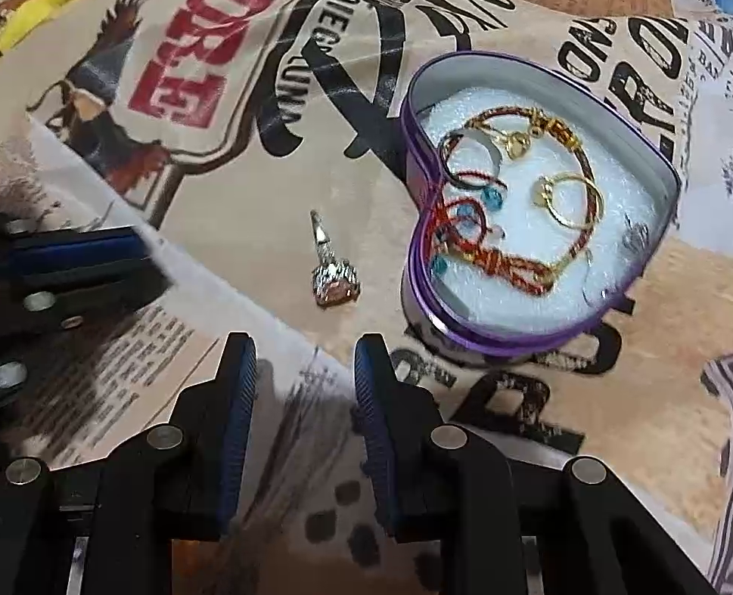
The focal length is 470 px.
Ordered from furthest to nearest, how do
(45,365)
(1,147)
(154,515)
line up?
(1,147) → (45,365) → (154,515)

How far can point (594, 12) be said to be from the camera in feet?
0.957

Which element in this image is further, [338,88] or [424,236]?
[338,88]

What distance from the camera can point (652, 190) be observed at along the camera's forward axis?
0.449 ft

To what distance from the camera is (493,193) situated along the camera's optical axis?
0.140 metres

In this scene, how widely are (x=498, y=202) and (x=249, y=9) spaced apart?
141mm

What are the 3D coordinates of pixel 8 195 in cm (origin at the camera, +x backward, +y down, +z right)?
(-15.0, -3.9, -14.8)

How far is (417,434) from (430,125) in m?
0.101

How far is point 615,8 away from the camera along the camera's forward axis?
0.968 feet

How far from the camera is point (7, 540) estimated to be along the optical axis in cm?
4.9

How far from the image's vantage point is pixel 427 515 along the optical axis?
74 mm

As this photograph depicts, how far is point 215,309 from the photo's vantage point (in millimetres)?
153

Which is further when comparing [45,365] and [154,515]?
[45,365]

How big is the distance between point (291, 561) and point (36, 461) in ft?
0.210

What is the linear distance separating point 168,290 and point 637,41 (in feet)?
0.823

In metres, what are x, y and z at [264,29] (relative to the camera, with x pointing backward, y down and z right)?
(-0.177, -0.117, -0.042)

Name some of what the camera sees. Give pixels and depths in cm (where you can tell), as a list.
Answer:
- tin (515, 220): 13.8 cm
- ring (331, 268)

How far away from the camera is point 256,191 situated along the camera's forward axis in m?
0.168
